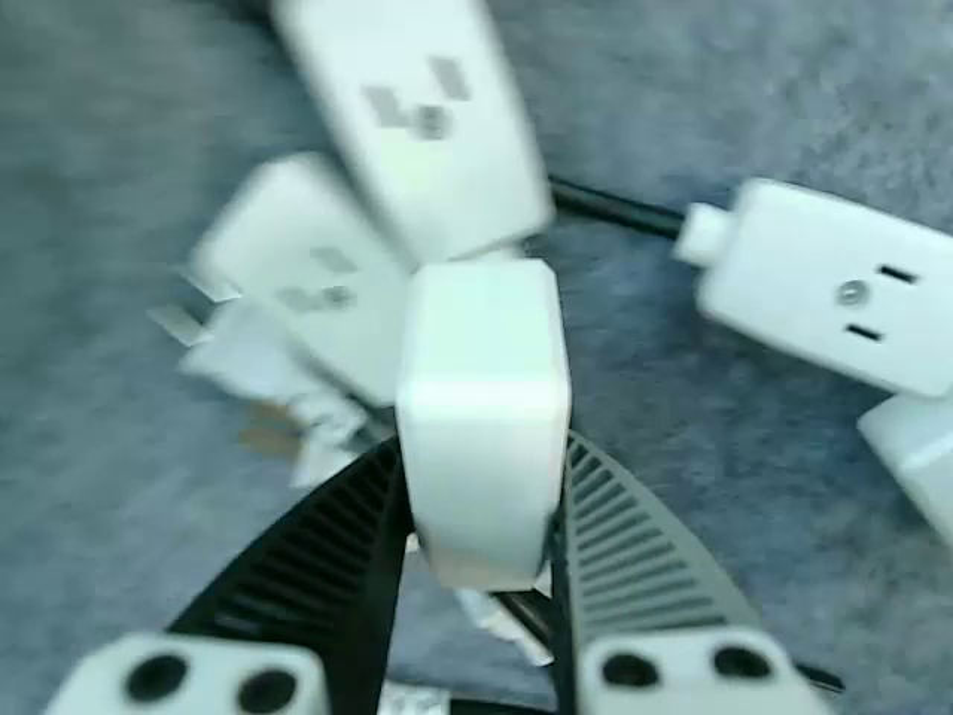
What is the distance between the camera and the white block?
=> About 9.6 cm
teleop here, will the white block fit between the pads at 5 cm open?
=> Yes
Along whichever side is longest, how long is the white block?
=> About 6.0 cm
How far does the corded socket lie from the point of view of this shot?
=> About 13.0 cm
